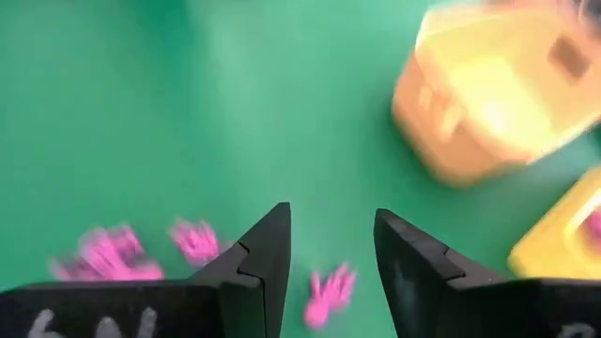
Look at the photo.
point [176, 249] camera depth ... 159 mm
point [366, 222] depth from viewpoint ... 188 mm
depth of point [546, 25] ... 241 mm
